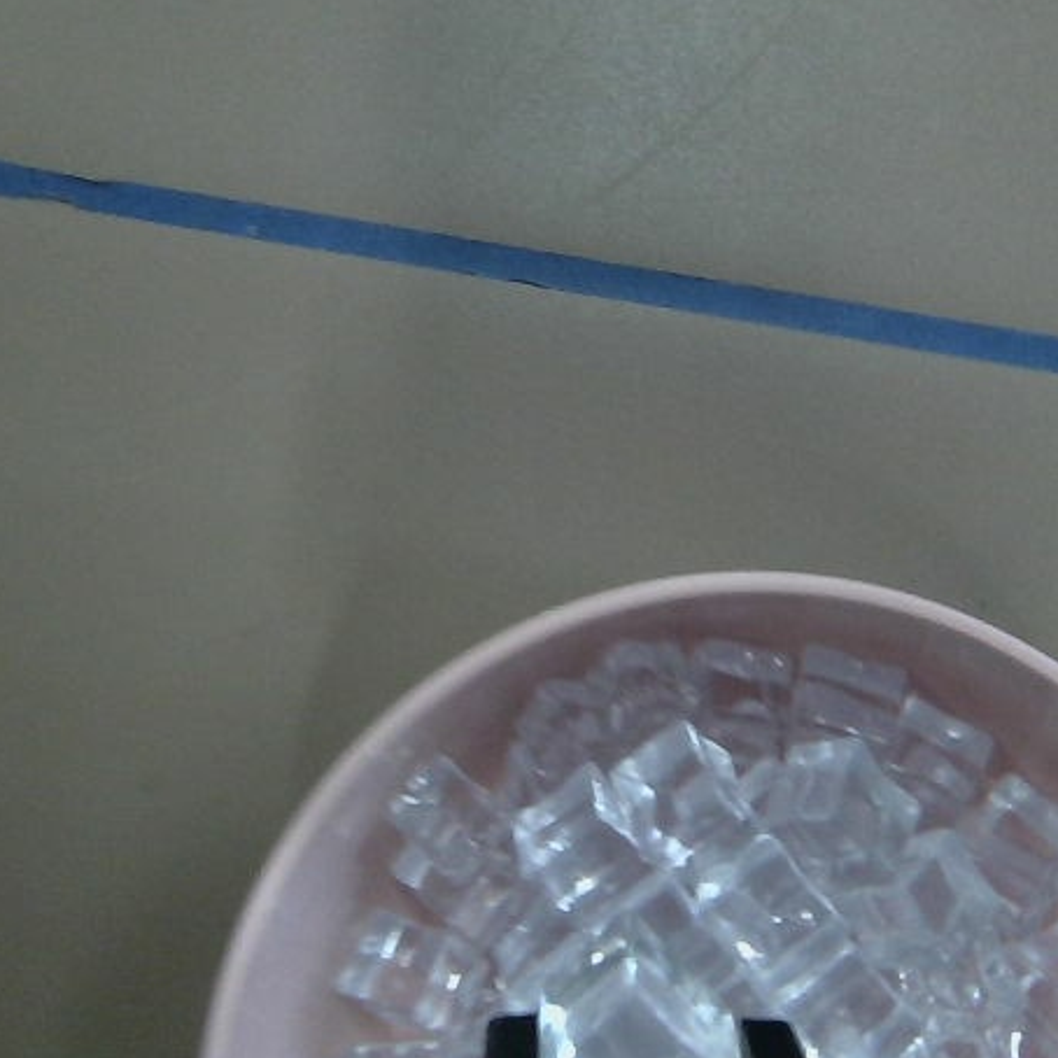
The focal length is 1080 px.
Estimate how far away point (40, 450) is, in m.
0.295
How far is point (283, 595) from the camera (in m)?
0.293
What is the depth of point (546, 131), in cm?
30.2
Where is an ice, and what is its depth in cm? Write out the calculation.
Pixel: (408, 970)
Opposite edges: (354, 949), (481, 1004)
Size in the image = √((481 - 354)² + (1004 - 949)²) = 138 px
Physical size ≈ 3.1 cm
Depth = focal length · physical size / size in the image = 1080 · 3.1 / 138 = 24.3 cm
